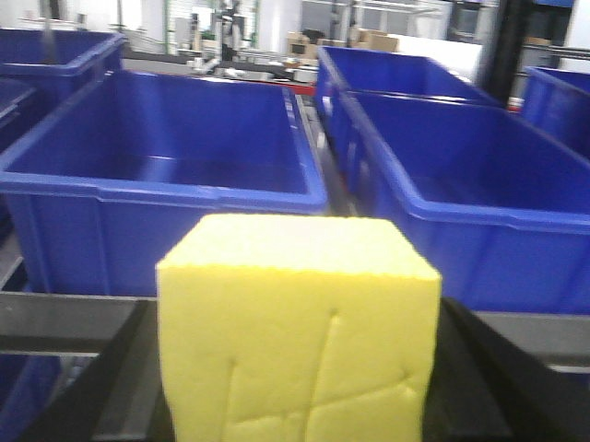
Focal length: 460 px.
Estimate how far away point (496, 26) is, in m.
1.17
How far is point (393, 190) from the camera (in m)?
0.58
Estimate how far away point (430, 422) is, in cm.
9.0
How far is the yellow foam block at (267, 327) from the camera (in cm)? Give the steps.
True span ≈ 5.1 cm
Edge pixels: (159, 327), (436, 327)
Apparent span = 436 − 159 = 277 px
Distance from the camera = focal length × true span / apparent span = 460 × 5.1 / 277 = 8.5 cm
